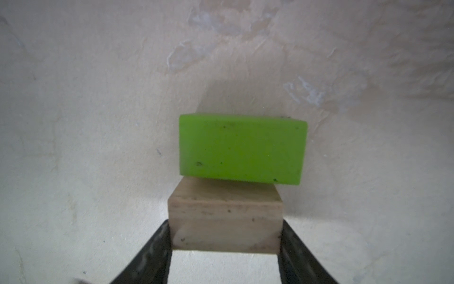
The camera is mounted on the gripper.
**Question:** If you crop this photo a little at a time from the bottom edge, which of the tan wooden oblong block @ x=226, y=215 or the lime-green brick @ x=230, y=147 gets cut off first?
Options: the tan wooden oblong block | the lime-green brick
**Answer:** the tan wooden oblong block

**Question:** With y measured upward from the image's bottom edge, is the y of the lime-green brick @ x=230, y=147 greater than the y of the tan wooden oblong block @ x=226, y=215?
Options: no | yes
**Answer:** yes

